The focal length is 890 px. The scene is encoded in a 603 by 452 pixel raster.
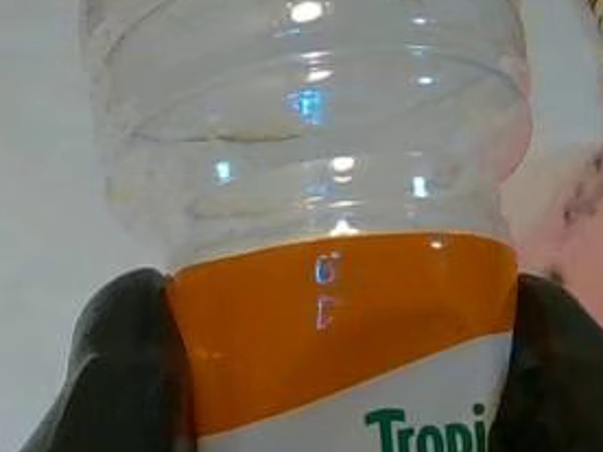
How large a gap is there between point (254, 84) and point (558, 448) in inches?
1.74

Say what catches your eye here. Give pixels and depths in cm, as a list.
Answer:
- bottle [320, 250]: 8.0 cm

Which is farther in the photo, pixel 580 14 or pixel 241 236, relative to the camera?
pixel 580 14

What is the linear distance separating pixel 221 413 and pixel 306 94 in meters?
0.03

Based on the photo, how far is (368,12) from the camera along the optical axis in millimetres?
90

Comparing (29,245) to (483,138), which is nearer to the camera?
(483,138)

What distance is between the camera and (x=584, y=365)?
7.7 cm

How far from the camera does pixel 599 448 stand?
6.9cm

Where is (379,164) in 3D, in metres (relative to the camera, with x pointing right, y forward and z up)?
(0.007, 0.086, 0.006)

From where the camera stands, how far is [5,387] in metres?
0.29

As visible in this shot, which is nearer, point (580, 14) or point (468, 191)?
point (468, 191)

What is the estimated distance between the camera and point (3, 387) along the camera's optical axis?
0.29 meters

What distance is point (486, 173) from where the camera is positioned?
0.302 feet

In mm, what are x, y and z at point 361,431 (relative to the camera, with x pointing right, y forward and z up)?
(5, 77, -18)

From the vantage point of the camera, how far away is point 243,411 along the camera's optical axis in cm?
7.9

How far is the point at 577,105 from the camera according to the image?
0.54 m
